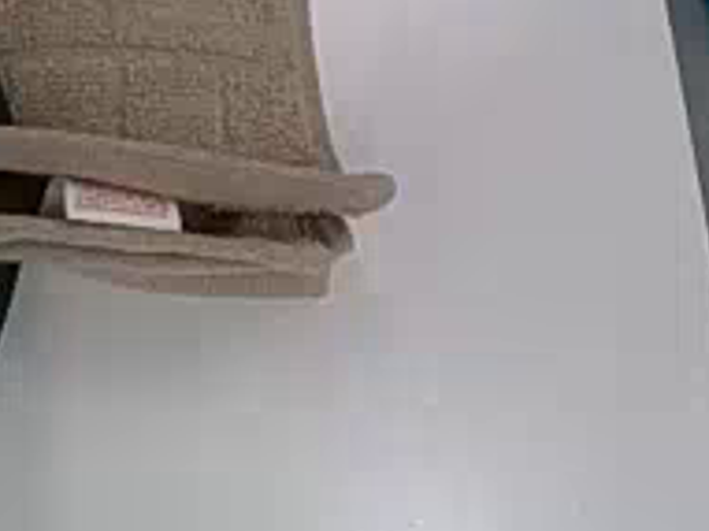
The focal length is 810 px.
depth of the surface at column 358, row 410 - 24.5 cm
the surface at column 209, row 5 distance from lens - 23.1 cm
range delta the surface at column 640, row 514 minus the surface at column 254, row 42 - 5.6 cm
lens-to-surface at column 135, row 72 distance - 21.5 cm
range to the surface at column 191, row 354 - 22.1 cm
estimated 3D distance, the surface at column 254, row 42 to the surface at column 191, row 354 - 9.4 cm
